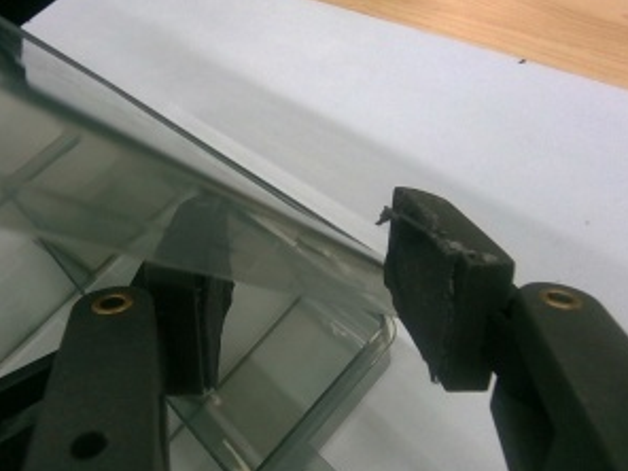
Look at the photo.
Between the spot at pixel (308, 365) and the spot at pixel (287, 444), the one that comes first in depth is the spot at pixel (287, 444).
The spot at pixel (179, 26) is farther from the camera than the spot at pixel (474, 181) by 131 millimetres.
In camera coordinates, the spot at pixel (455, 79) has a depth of 245 millimetres.
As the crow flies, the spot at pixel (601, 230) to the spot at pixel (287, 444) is 144 millimetres.
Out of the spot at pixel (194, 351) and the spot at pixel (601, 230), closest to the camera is the spot at pixel (194, 351).
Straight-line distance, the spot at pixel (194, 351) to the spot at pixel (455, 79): 217 millimetres.
